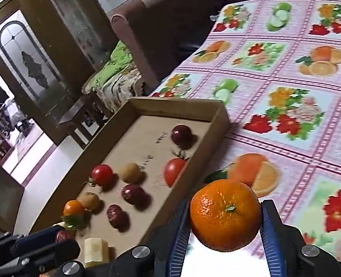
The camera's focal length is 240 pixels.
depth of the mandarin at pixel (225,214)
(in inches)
4.0 in or so.

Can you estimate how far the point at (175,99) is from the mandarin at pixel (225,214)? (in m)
They're about 0.267 m apart.

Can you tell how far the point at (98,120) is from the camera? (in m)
Approximately 2.311 m.

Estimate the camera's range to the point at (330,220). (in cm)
The camera is 16.1 cm from the point at (330,220).

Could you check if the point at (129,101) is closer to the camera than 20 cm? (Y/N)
N

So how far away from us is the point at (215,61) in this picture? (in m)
About 0.451 m from the camera.

